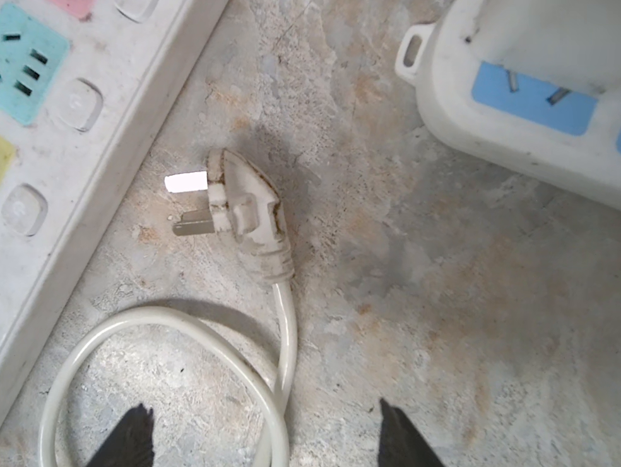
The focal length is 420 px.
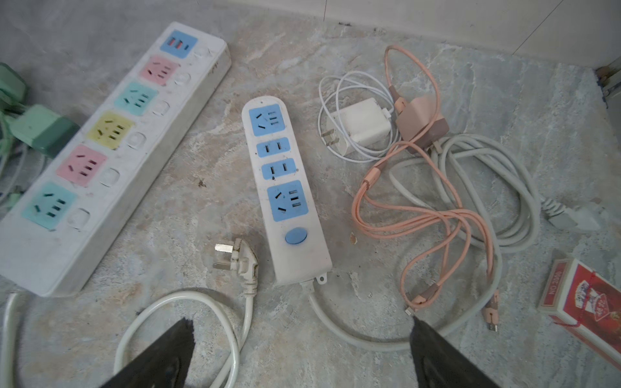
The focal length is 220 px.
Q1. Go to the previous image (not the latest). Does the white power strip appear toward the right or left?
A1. left

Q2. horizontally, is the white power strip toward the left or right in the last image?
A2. left

